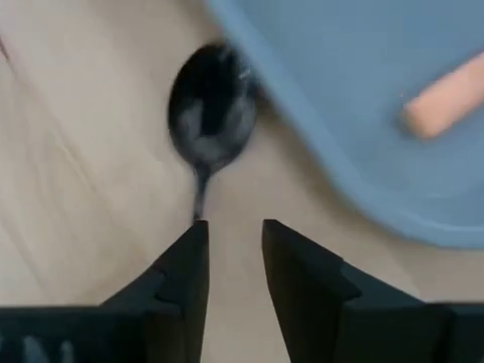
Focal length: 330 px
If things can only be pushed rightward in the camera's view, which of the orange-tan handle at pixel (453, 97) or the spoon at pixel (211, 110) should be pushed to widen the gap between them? the orange-tan handle
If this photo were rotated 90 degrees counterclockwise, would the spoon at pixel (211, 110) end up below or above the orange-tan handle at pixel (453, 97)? below
